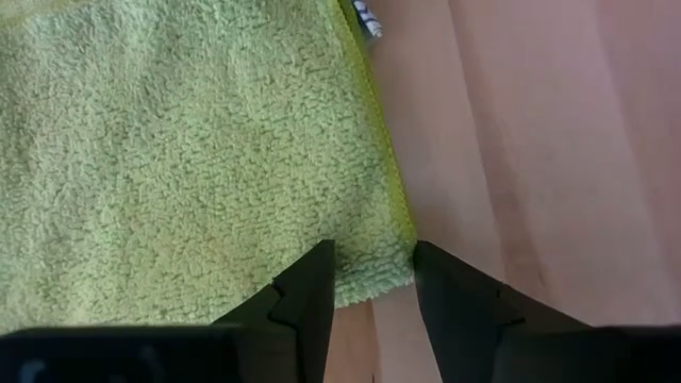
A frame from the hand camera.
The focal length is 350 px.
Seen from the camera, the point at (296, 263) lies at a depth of 3.4 in.
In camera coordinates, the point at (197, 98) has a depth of 4.8 in.
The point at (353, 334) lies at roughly 4.4 in from the camera.
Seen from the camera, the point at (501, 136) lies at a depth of 4.5 in.
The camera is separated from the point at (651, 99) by 4.3 in.
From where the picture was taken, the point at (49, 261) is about 4.7 in away.
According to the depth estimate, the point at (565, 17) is 4.6 in from the camera.
